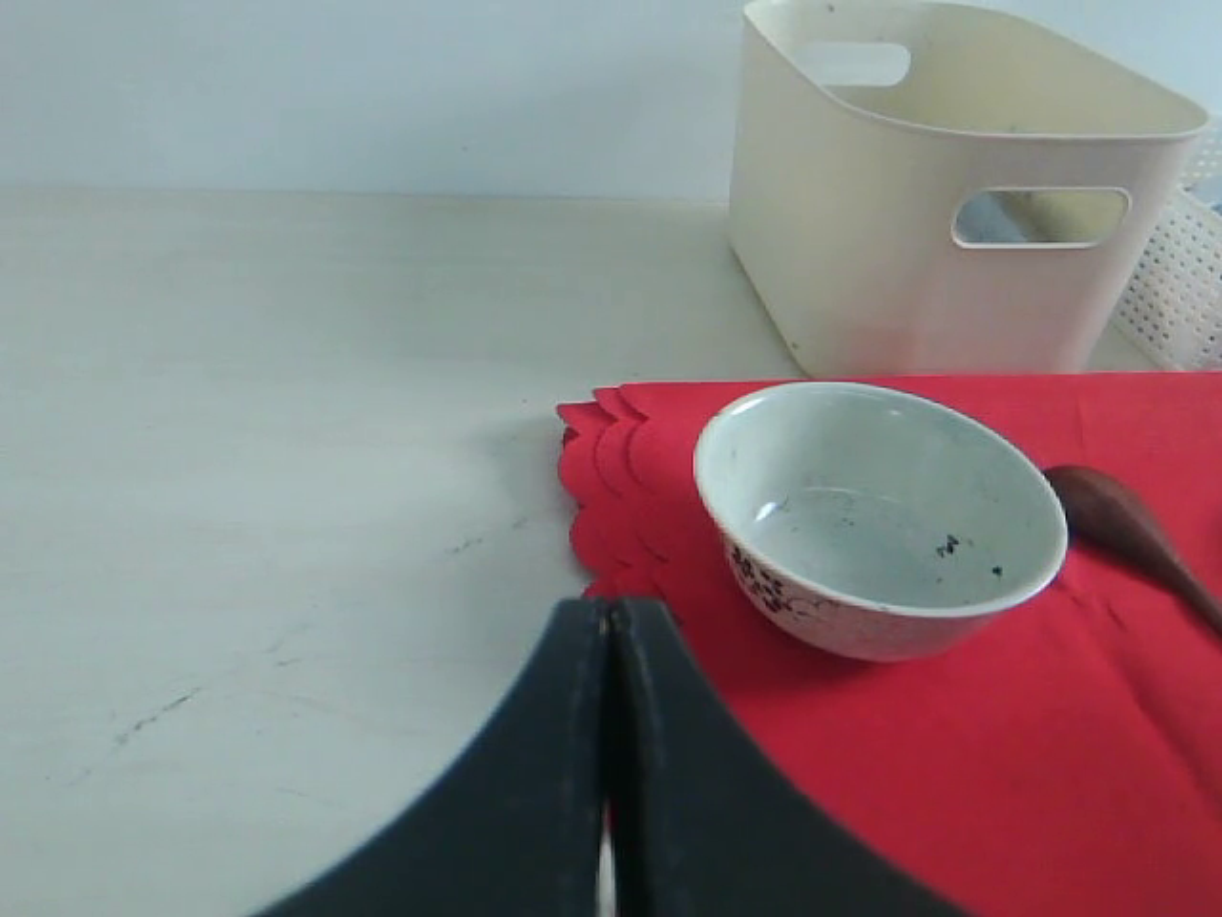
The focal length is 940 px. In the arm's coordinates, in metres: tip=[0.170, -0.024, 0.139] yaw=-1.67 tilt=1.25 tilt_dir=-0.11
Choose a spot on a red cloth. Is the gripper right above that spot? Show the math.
Red cloth: pixel (1033, 768)
Spot straight below the gripper: below the image
Offset right in the image ≈ 0.134 m
Offset up in the image ≈ 0.083 m
Image right, in the arm's axes = (cos(yaw), sin(yaw)) = (cos(-1.67), sin(-1.67)) = (-0.099, -0.995)
Image up, in the arm's axes = (-sin(yaw), cos(yaw)) = (0.995, -0.099)
Move = offset right × image right + offset up × image up = 0.134 × (-0.099, -0.995) + 0.083 × (0.995, -0.099) = (0.069, -0.142) m
New position = tip + move = (0.170, -0.024) + (0.069, -0.142) = (0.239, -0.166) m
Distance to move = √(0.069² + (-0.142)²) = 0.158 m
Lined up (within 0.02 m)? 0.158 ≥ 0.02, so no
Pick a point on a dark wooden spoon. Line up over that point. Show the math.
Dark wooden spoon: pixel (1110, 516)
Spot straight below the gripper: below the image
Offset right in the image ≈ 0.197 m
Offset up in the image ≈ 0.183 m
Image right, in the arm's axes = (cos(yaw), sin(yaw)) = (cos(-1.67), sin(-1.67)) = (-0.099, -0.995)
Image up, in the arm's axes = (-sin(yaw), cos(yaw)) = (0.995, -0.099)
Move = offset right × image right + offset up × image up = 0.197 × (-0.099, -0.995) + 0.183 × (0.995, -0.099) = (0.163, -0.214) m
New position = tip + move = (0.170, -0.024) + (0.163, -0.214) = (0.333, -0.238) m
Distance to move = √(0.163² + (-0.214)²) = 0.269 m
Lined up already (within 0.02 m)? 0.269 ≥ 0.02, so no
